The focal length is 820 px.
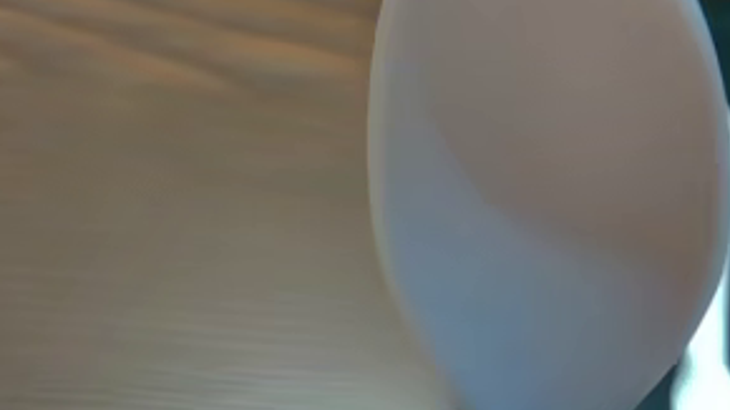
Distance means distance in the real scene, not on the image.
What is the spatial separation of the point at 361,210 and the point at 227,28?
3.26 inches

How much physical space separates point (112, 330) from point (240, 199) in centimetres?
6.4

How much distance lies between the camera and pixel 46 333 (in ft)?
1.033

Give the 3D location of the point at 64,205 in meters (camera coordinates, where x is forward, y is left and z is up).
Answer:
(0.315, 0.104, 0.000)

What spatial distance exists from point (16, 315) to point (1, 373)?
2.1 cm

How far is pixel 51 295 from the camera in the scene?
315 millimetres

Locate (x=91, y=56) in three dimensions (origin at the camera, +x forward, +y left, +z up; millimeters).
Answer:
(315, 96, 54)

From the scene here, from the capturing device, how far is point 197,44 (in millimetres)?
314

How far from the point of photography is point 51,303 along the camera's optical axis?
0.315 m

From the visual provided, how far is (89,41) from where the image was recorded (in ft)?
1.035

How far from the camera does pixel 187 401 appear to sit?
1.027 ft

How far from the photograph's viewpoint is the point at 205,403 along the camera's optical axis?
0.313m

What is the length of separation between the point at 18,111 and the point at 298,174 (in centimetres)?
9.9

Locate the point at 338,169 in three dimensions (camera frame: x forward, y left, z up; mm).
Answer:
(312, 8, 13)

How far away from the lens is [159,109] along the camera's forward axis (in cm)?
31.4

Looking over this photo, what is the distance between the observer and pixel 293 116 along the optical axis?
0.313 metres
